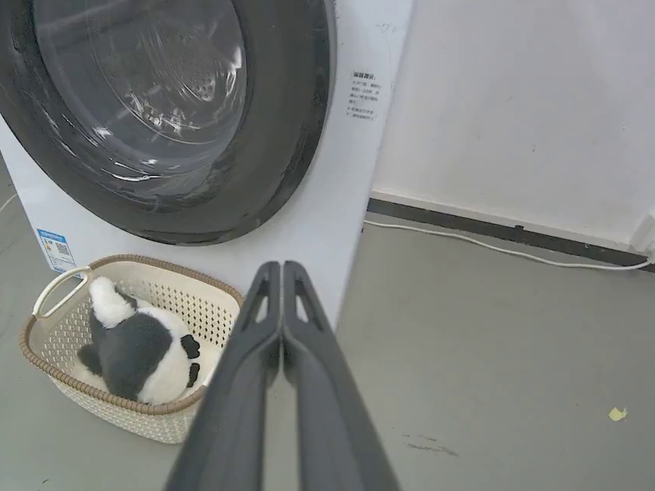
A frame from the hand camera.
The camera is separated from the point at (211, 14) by 40.0 cm.
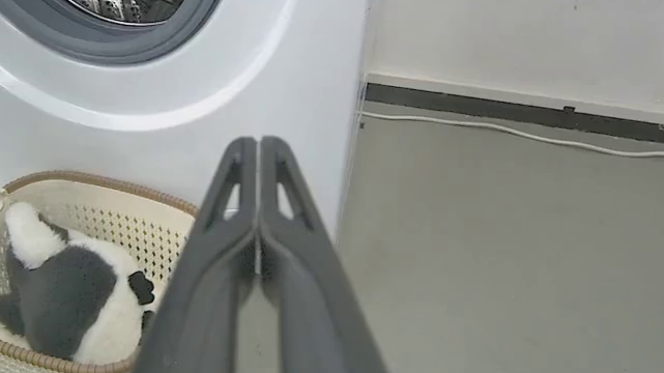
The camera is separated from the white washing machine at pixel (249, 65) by 50.4 cm.
